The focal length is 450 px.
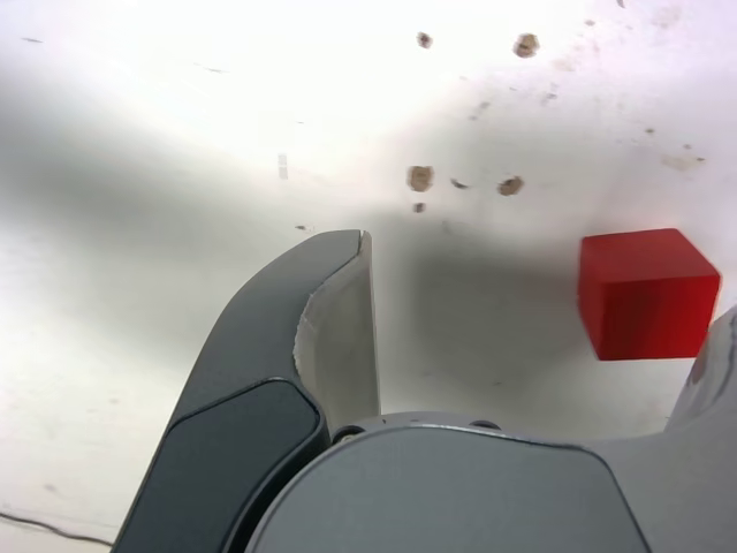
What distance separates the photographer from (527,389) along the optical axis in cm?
25.8

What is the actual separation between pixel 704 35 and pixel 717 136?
1.53 inches

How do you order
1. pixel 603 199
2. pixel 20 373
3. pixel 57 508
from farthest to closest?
pixel 57 508, pixel 20 373, pixel 603 199

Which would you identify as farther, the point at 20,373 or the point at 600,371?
the point at 20,373

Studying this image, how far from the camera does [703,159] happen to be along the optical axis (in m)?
0.179

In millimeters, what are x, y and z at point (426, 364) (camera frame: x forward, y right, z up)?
(261, 36, -51)

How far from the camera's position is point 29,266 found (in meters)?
0.271

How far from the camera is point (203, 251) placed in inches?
9.59

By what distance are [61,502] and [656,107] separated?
56.3cm

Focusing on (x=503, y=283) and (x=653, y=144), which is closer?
(x=653, y=144)

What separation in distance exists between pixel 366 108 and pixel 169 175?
10.5 centimetres

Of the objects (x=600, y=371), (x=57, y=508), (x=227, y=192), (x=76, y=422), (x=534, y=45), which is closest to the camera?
(x=534, y=45)

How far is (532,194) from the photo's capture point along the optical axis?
19.8cm

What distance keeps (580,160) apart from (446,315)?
0.099 metres

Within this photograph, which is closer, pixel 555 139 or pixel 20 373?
pixel 555 139

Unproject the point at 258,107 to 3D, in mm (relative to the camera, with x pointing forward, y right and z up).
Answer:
(197, -47, 75)

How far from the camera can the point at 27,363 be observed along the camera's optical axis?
1.062 feet

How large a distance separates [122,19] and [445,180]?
0.152 m

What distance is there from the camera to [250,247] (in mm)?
237

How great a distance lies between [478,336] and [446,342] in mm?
18

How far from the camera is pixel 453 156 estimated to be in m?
0.195

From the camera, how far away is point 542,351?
0.793 feet

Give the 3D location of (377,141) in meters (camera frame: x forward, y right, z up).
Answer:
(0.196, 0.005, 0.059)
